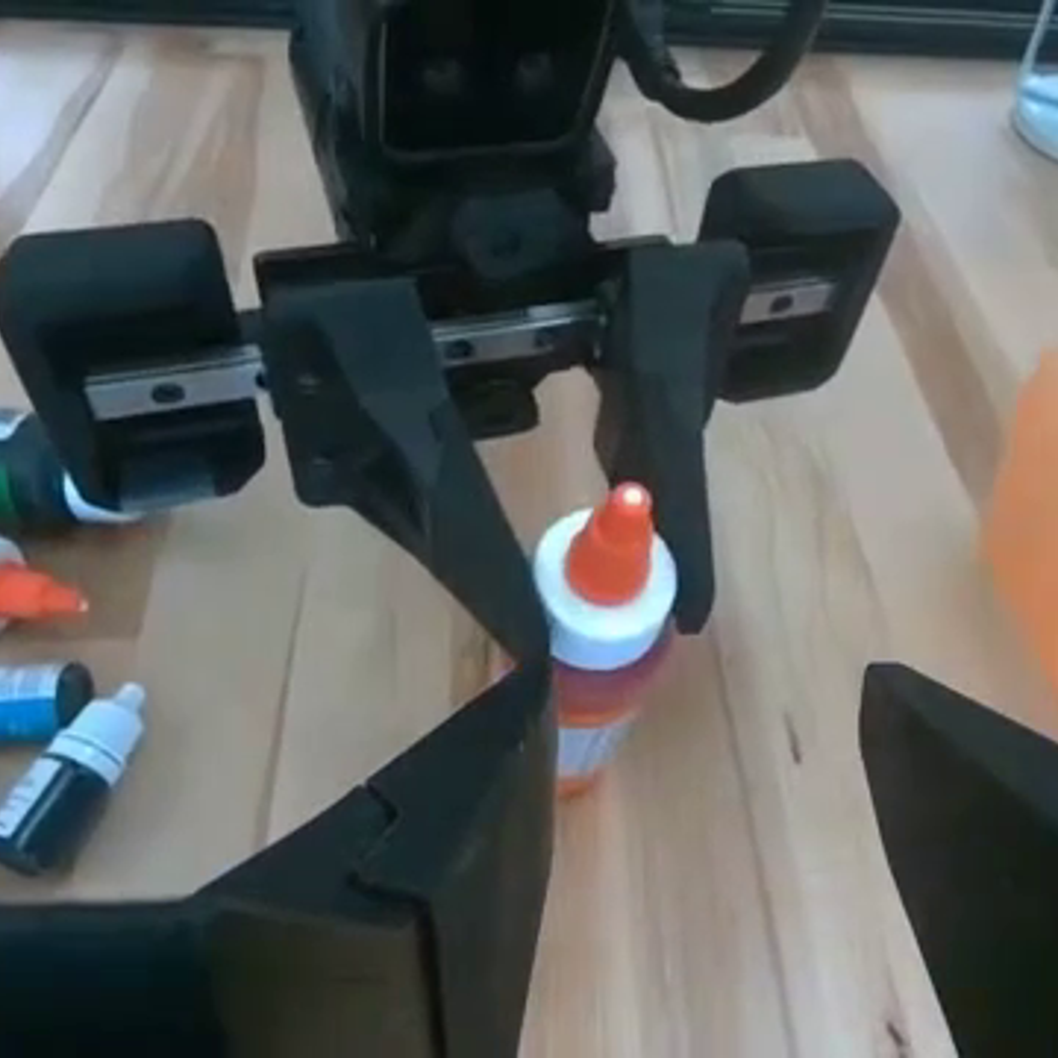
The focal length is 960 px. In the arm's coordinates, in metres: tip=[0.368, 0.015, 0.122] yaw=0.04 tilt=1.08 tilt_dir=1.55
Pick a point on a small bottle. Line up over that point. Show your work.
Small bottle: at (33, 839)
Going straight down, the gripper lands at: (601, 1027)
Gap right in the image ≈ -0.129 m
Gap up in the image ≈ 0.031 m
Image right, in the arm's axes = (cos(yaw), sin(yaw)) = (cos(0.04), sin(0.04)) = (0.999, 0.040)
Image up, in the arm's axes = (-sin(yaw), cos(yaw)) = (-0.040, 0.999)
Move = gap right * image right + gap up * image up = -0.129 * (0.999, 0.040) + 0.031 * (-0.040, 0.999) = (-0.130, 0.026) m
New position = tip + move = (0.368, 0.015) + (-0.130, 0.026) = (0.238, 0.041) m
Distance to move = sqrt((-0.130)^2 + 0.026^2) = 0.133 m
Lined up before moving (within 0.02 m)? 0.133 >= 0.02, so no
